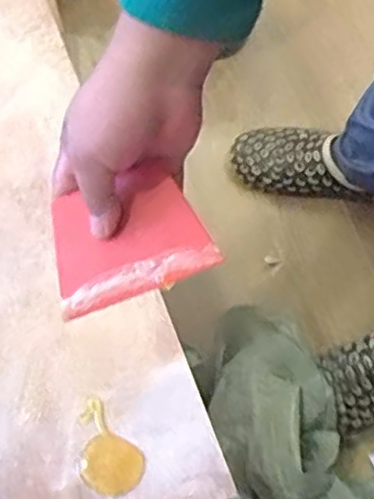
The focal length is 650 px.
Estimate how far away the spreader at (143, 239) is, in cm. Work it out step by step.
Edges: (62, 315), (220, 252)
Physical size ≈ 11.8 cm
Size in pixels = sqrt((220 - 62)^2 + (315 - 252)^2) = 170 px
Depth = focal length * physical size / size in pixels = 650 * 11.8 / 170 = 45.1 cm
